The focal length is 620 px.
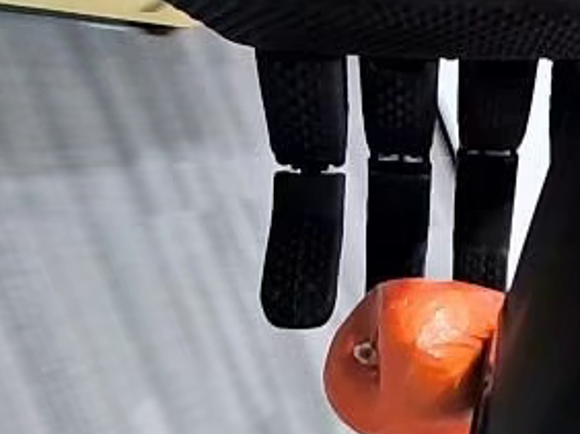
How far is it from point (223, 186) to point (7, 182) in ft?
1.003

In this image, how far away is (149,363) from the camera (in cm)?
88.0

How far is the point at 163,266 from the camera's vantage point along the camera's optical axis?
3.084ft

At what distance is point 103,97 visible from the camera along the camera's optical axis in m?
0.954

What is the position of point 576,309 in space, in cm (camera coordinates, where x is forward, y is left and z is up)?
(5.3, -2.6, -0.9)

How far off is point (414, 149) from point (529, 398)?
9.6 cm

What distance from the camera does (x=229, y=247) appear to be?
1.026 meters

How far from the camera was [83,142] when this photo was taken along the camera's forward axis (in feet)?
2.997

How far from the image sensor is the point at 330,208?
150 mm

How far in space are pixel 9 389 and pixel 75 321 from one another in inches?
3.99

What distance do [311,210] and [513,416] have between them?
0.088 m

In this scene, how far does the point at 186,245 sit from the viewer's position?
0.975m

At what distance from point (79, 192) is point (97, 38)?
23.4cm

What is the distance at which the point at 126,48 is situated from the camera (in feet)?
3.292

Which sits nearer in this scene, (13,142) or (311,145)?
(311,145)

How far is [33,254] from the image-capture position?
2.707ft

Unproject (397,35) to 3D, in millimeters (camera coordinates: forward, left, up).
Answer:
(87, -15, 25)

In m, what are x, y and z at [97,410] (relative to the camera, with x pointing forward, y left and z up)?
(0.820, 0.213, -0.225)

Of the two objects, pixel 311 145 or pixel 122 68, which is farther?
pixel 122 68

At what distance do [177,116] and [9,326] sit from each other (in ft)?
1.276
